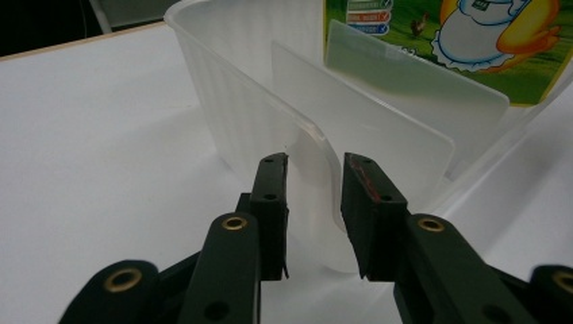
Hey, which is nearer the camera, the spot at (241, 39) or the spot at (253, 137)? spot at (253, 137)
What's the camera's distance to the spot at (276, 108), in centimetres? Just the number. 9.4
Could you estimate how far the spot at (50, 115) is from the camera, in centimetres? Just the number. 23.0
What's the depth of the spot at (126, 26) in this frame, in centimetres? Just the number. 142.3
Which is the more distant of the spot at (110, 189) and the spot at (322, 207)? spot at (110, 189)
